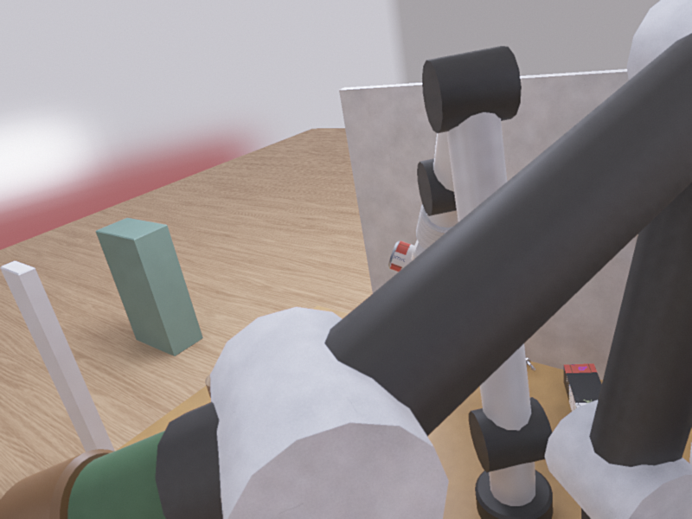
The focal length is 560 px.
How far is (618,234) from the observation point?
31.1 centimetres

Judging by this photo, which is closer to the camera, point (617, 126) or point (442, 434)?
point (617, 126)

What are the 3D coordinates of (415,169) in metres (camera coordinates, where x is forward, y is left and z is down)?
(1.258, -0.157, -0.202)

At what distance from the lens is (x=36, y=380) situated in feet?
8.162

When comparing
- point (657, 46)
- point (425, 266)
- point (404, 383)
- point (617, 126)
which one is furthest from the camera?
point (657, 46)

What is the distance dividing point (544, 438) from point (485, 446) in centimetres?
6.9

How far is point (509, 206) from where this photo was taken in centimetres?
30.8

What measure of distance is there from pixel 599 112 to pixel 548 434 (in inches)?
16.91

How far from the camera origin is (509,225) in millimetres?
298

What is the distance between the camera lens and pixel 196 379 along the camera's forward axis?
2.283 m

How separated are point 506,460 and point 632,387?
22.9 cm

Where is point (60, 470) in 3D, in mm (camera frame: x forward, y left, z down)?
(311, 159, 118)

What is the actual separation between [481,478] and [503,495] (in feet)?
0.165

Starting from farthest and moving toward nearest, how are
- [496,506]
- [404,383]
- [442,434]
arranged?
[442,434], [496,506], [404,383]

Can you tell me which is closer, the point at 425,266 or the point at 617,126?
the point at 425,266

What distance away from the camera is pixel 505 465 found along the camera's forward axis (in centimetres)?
65.5

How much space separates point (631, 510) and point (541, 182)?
0.319 metres

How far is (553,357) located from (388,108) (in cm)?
66.2

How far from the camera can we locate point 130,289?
2464mm

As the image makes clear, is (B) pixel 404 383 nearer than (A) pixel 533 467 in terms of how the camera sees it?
Yes

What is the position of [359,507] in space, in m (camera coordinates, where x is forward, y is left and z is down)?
(0.239, -0.006, 0.106)

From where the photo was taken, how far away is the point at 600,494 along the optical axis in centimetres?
49.1

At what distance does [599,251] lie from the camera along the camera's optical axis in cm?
30.5
